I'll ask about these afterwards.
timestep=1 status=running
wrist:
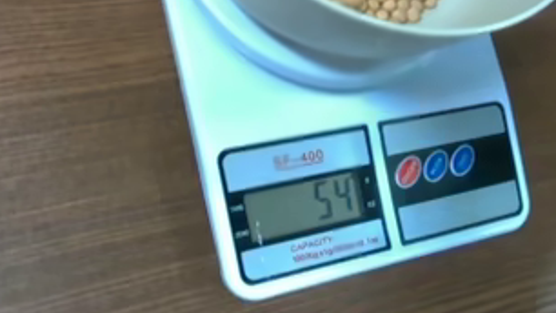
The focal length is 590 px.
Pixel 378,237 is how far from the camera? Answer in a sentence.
Its depth is about 25.5 centimetres.
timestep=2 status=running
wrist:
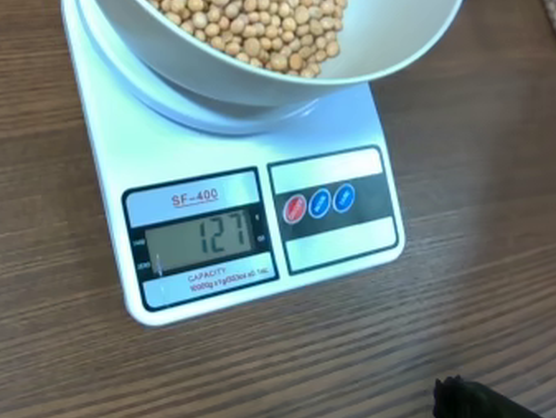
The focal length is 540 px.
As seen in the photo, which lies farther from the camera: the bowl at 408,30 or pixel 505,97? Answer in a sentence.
Pixel 505,97 lies farther out.
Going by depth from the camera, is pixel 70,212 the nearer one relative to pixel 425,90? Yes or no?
Yes
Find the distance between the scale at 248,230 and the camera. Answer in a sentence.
The depth is 25.7 centimetres.
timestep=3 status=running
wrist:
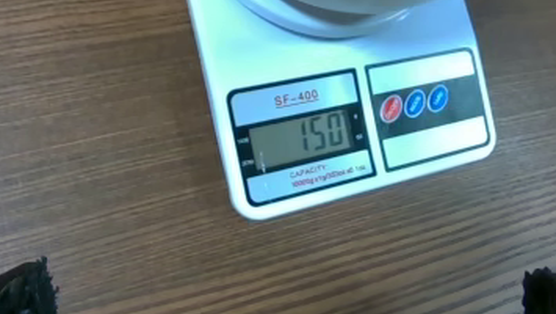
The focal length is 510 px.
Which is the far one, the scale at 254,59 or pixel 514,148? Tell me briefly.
Pixel 514,148, I'd say.
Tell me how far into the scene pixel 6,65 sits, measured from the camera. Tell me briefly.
23.7 centimetres or so.
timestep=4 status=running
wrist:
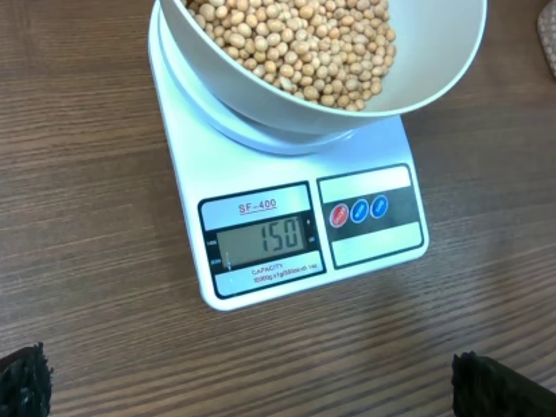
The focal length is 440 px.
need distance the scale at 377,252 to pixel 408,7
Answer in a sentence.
I'd say 14.6 centimetres.
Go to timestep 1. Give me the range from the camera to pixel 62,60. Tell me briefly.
Depth: 25.5 centimetres.
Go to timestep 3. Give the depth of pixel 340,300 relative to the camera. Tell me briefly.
26.3 centimetres from the camera.
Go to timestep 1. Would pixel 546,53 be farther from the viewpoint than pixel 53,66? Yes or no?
Yes
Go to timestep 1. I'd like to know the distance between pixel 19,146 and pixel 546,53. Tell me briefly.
Straight line: 27.0 centimetres.
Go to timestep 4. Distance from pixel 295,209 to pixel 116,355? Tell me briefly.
approx 12.7 centimetres
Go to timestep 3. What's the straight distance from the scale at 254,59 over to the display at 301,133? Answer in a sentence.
The distance is about 4.3 centimetres.
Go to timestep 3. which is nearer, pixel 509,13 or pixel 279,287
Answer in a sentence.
Pixel 279,287 is nearer.
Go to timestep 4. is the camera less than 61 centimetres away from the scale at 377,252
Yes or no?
Yes
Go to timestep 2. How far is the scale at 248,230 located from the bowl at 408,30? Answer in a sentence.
It comes to 11.1 centimetres.
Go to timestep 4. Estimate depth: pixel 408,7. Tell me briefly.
Maybe 26.1 centimetres.
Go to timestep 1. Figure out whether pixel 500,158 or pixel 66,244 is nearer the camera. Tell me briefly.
Pixel 66,244, it seems.
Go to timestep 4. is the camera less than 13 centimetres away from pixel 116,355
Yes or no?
No
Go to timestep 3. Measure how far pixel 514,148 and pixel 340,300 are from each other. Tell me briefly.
Around 14.0 centimetres.
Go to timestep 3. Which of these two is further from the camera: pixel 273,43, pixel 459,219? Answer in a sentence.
Pixel 459,219 lies farther out.
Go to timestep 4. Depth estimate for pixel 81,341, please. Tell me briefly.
Estimated at 22.3 centimetres.
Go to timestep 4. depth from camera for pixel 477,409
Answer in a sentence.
I'd say 9.3 centimetres.
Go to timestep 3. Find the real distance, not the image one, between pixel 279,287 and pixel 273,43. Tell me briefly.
Estimated: 11.9 centimetres.
